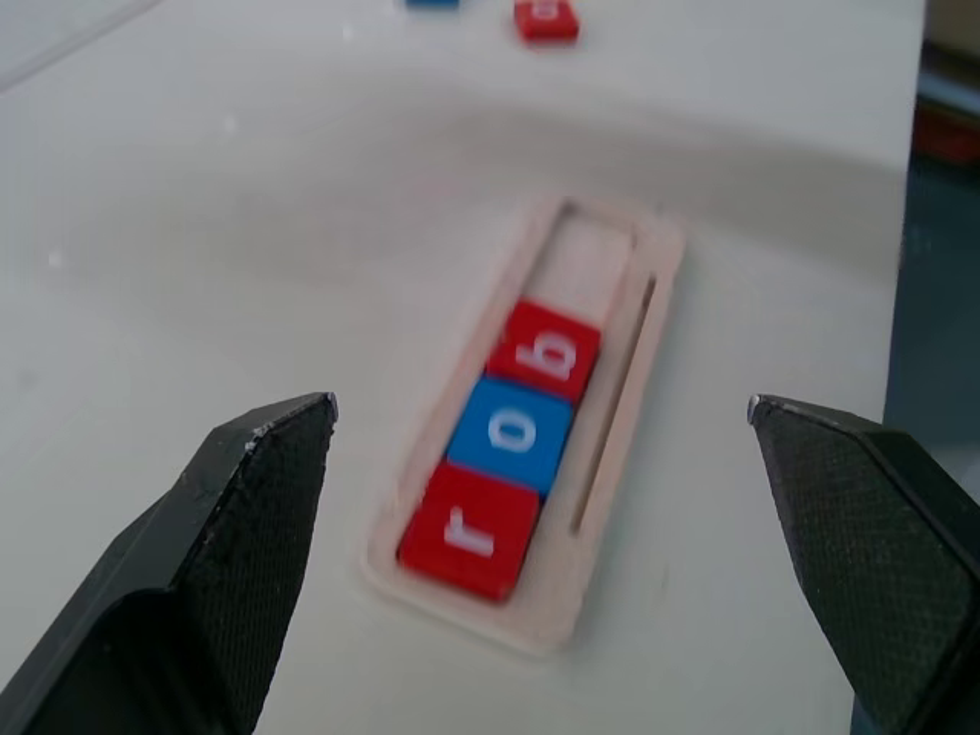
The segment joining the blue tile at (512, 429) and the red tile at (467, 535) has a length of 1.4 inches.
Width-wise, the red tile at (467, 535) comes in at 1.2 inches.
The estimated width of the blue tile at (512, 429) is 1.2 inches.
The red tile at (467, 535) sits 6.3 inches from the camera.
